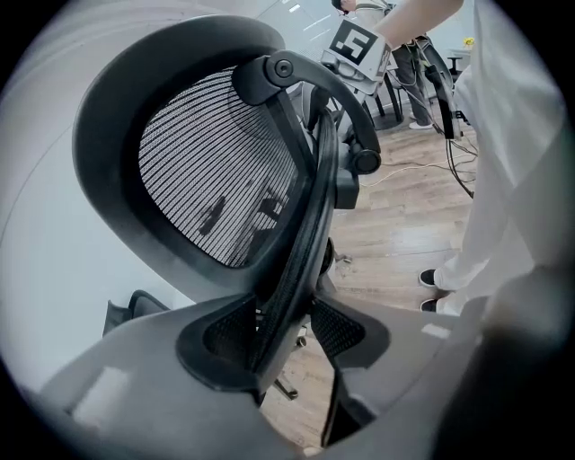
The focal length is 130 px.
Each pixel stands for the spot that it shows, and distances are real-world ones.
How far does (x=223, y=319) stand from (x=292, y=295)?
0.050m

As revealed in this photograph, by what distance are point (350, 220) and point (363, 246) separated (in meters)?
0.330

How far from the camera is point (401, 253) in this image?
804mm

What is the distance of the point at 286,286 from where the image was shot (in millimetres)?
96

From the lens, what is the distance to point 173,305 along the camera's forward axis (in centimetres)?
62.9

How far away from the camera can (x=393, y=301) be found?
67.5cm

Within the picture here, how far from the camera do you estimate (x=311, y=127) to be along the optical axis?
228 mm

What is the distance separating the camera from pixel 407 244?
0.794m

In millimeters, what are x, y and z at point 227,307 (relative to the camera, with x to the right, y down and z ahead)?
(-37, 51, 75)

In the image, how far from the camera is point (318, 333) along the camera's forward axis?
0.092 meters

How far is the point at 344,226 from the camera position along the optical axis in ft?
4.290

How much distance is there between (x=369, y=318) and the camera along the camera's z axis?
6.0 centimetres

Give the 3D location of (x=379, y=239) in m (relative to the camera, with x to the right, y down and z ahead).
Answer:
(0.766, 0.101, 0.990)

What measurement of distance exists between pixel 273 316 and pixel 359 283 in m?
1.076

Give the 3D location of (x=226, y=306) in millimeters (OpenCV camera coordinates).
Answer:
(-38, 51, 76)

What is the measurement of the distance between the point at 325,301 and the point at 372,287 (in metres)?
1.029
